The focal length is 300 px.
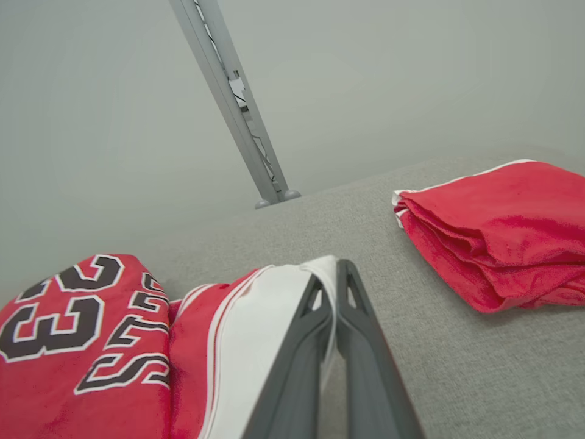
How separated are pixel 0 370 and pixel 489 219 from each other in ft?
1.096

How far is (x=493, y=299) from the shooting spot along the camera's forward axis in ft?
0.524

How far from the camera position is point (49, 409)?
177mm

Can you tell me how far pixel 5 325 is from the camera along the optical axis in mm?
223

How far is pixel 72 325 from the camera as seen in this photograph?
0.213 m

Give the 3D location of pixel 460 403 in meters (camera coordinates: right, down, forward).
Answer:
(0.089, 0.099, 0.143)

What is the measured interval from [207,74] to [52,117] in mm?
321

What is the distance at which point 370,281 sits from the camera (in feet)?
0.752

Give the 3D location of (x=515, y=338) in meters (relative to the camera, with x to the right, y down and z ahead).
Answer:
(0.133, 0.071, 0.158)

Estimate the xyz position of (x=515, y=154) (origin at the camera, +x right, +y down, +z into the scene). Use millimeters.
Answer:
(275, -82, 345)

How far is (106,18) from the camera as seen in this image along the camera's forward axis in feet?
1.821

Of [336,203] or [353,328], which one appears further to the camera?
[336,203]

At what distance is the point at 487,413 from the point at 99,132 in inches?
30.09

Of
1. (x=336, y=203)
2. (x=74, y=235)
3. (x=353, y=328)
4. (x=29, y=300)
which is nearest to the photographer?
(x=353, y=328)

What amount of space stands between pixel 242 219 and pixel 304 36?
1.217 feet

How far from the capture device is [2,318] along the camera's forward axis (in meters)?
0.230

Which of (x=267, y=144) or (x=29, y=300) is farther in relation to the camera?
(x=267, y=144)

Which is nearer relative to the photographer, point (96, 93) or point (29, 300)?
point (29, 300)

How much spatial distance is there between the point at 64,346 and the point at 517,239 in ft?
0.963

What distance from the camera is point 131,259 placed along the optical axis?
0.270m

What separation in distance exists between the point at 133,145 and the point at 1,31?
0.872 ft

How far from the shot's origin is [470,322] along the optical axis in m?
0.175

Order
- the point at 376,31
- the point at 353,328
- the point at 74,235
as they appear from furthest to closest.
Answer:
1. the point at 74,235
2. the point at 376,31
3. the point at 353,328
